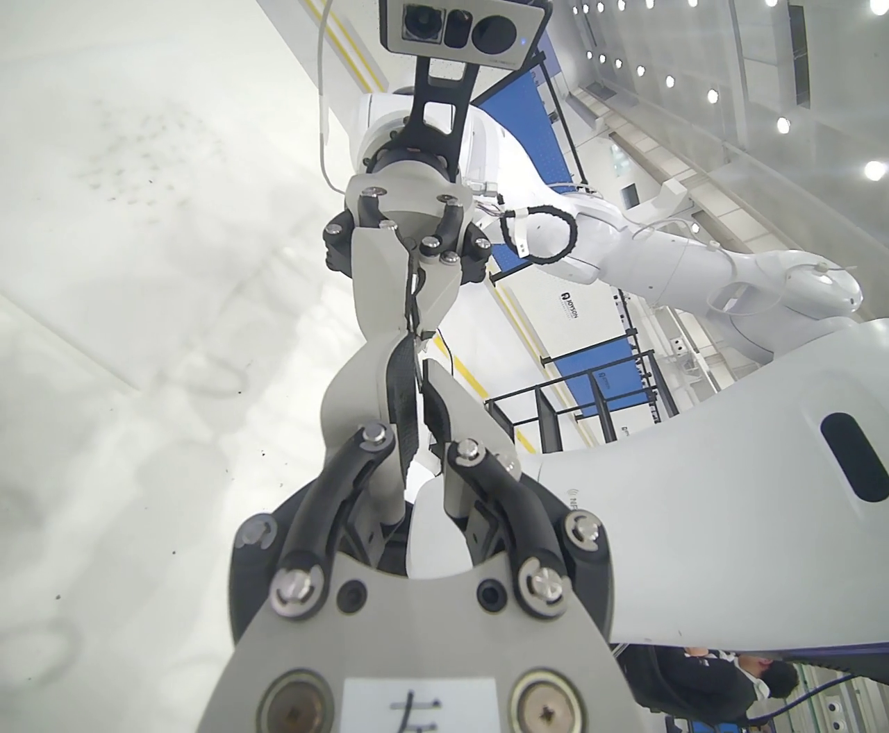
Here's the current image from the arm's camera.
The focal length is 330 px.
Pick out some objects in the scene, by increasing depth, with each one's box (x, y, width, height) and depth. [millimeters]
blue panel: [481, 72, 91, 111]; 2488 mm
blue panel: [554, 339, 93, 77]; 2786 mm

